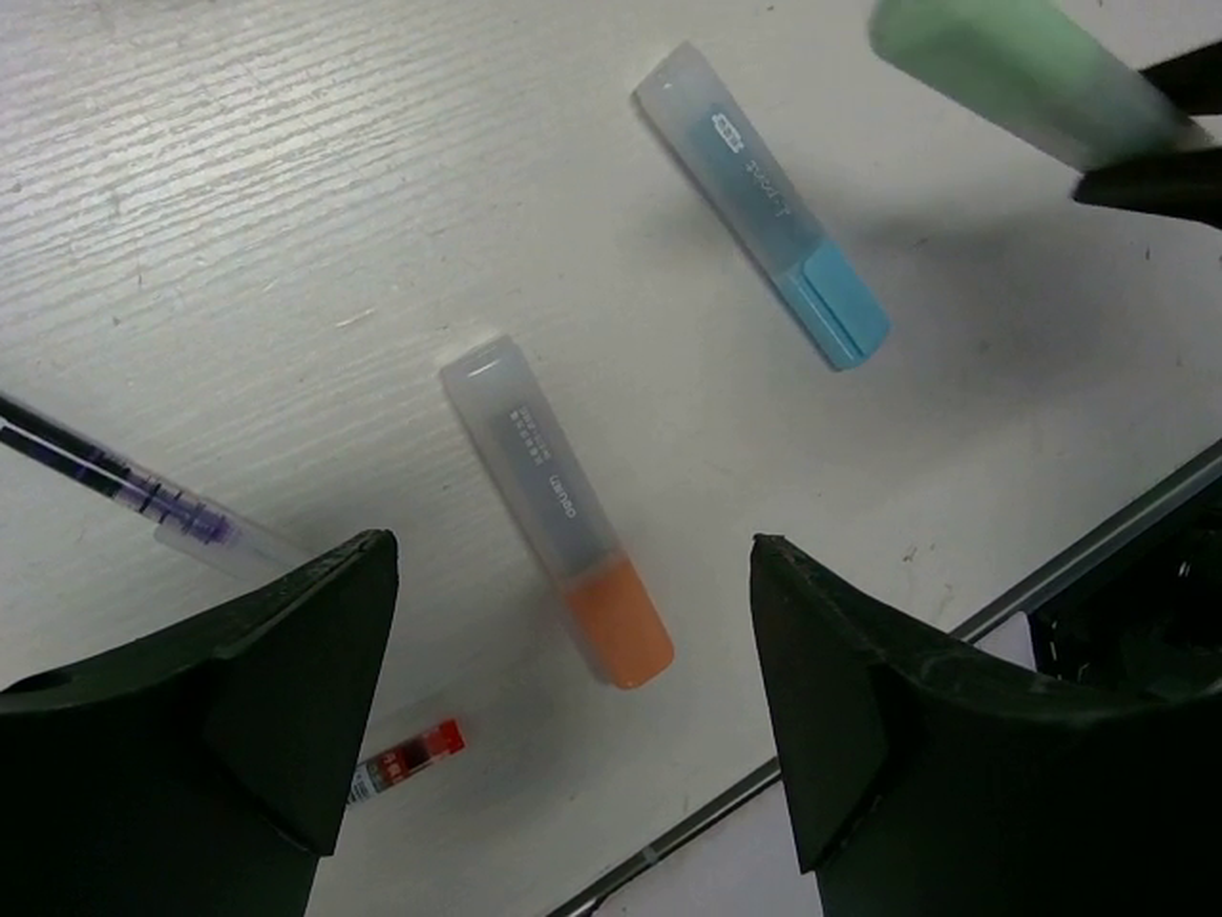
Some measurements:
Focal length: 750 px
the orange marker at (493, 390) length: 0.115 m
deeper object, the pen at (197, 526) vs the mint green marker at (1016, 62): The pen
true width of the orange marker at (493, 390): 0.024 m
